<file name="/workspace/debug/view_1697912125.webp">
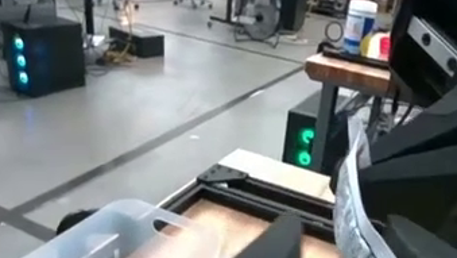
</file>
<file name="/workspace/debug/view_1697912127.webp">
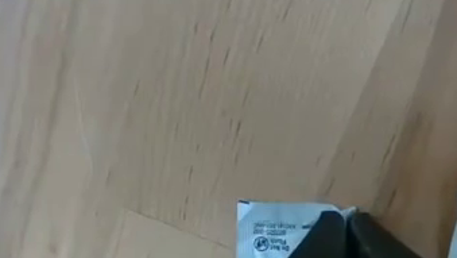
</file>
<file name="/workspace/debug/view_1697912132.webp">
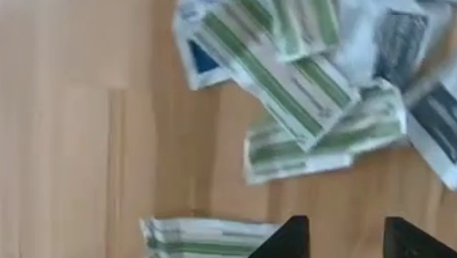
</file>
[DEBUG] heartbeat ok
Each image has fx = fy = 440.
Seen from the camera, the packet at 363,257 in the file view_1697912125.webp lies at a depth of 0.1 meters.
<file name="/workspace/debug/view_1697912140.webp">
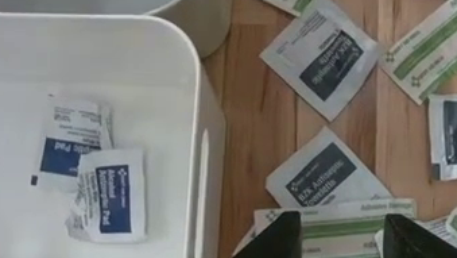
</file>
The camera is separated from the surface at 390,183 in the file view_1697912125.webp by 0.1 meters.
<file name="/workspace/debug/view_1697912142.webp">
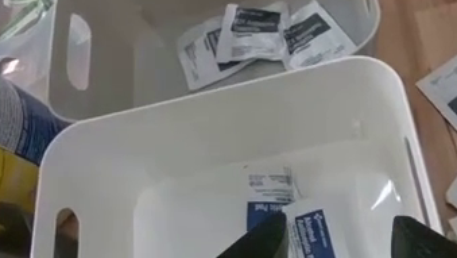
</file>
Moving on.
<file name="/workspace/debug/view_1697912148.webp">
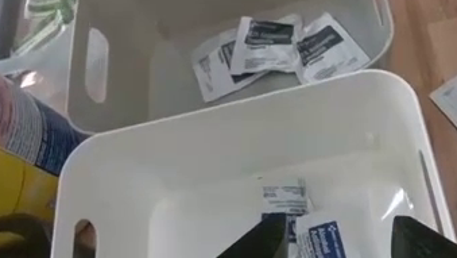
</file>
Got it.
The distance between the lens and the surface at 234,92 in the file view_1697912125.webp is 3.8 meters.
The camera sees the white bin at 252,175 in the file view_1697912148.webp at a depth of 0.3 meters.
